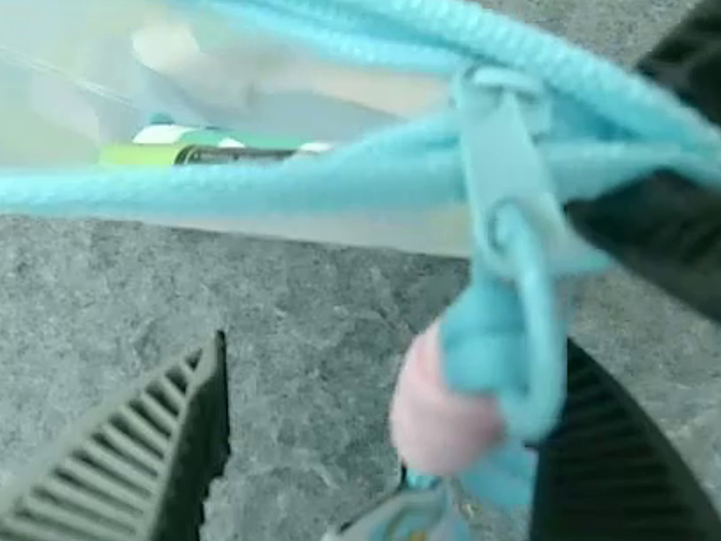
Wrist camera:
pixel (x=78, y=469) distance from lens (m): 0.091
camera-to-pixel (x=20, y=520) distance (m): 0.083
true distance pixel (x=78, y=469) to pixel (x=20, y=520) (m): 0.009
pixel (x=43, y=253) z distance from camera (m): 0.227
